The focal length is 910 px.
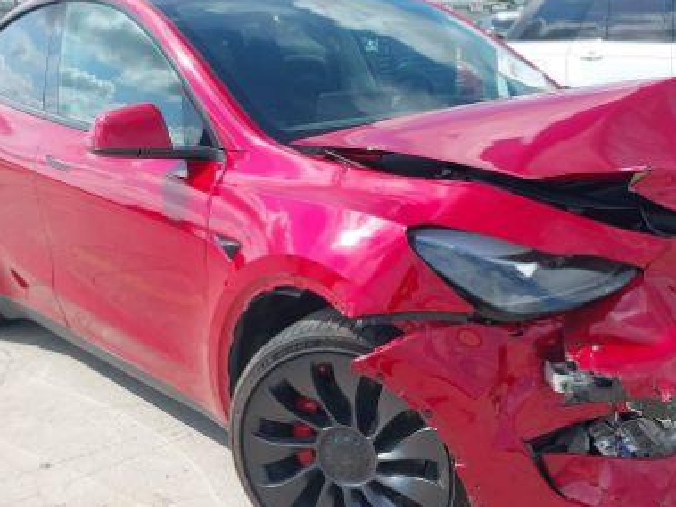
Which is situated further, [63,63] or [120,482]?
[63,63]

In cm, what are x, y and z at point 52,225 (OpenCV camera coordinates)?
(-109, -11, 360)

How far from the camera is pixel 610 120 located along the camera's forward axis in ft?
7.41

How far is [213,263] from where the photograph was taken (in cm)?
276

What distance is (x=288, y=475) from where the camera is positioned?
104 inches

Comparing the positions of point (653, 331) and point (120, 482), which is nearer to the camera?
point (653, 331)

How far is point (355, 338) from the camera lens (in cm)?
230

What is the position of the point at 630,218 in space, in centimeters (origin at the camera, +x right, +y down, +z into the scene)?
(71, -8, 219)

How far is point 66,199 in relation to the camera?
3.46 metres

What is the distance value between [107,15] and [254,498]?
1.90 meters

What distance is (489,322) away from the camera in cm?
211

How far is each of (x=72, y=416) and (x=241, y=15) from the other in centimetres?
172

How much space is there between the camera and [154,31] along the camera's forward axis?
3.18 meters

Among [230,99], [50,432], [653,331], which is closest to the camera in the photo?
[653,331]

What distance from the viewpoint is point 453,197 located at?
2.19 metres

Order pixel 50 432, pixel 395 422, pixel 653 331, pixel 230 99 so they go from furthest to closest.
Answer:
pixel 50 432 > pixel 230 99 > pixel 395 422 > pixel 653 331

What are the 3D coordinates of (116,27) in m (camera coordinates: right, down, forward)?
(-0.81, -0.82, 3.42)

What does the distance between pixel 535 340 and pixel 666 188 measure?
479 millimetres

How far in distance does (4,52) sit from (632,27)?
571 centimetres

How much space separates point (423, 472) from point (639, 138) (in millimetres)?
1009

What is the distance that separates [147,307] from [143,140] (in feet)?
2.05

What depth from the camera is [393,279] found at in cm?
219

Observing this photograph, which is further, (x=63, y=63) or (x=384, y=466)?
(x=63, y=63)
